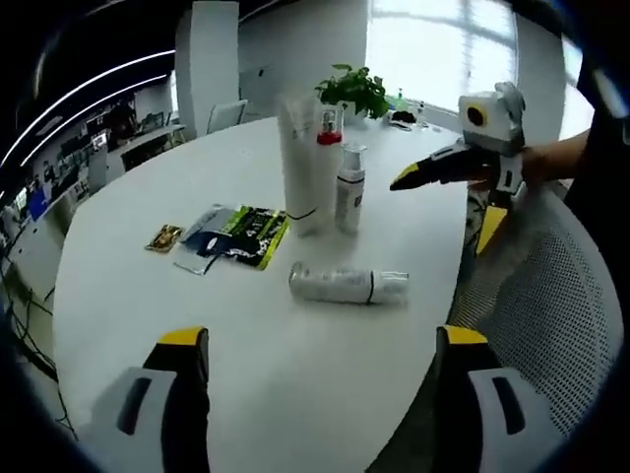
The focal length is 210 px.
**Which is the more distant of the spot at (234, 93) and the spot at (168, 234)?**
spot at (234, 93)

**Estimate the real-world distance between the spot at (389, 90) and the spot at (260, 231). (Unit: cm) Just the number.**
250

**Estimate how far from the lens the spot at (389, 90) is. (Unit: cm) Just the number.**
190

**Find the depth of the spot at (288, 406). (Unit: cm) Just the number.**
13

**Ranking the spot at (260, 231) and the spot at (189, 152) by distance from the camera, which comes out farther?**
spot at (189, 152)

**distance from camera to the spot at (376, 252)? (Unit: cm) Just the number.**
27

